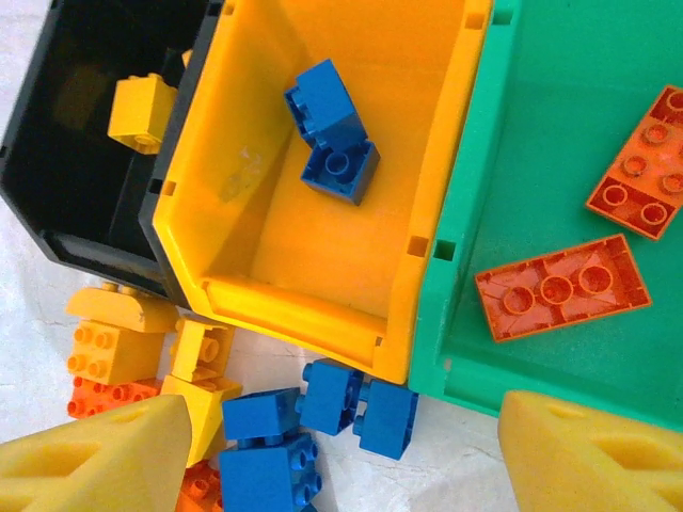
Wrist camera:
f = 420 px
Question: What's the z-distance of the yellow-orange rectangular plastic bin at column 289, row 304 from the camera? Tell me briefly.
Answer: The depth of the yellow-orange rectangular plastic bin at column 289, row 304 is 19.8 centimetres.

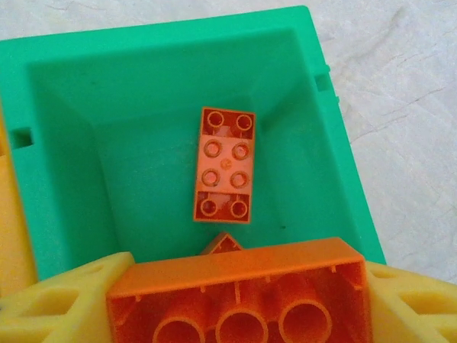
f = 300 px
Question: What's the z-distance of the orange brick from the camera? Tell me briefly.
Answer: The depth of the orange brick is 7.1 centimetres.

